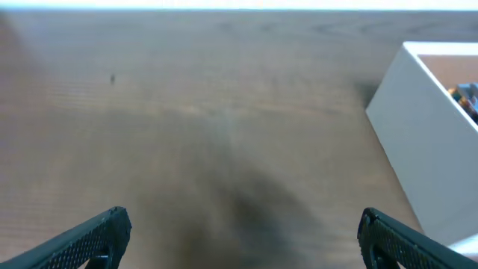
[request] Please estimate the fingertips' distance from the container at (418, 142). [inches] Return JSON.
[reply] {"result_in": 8.8}
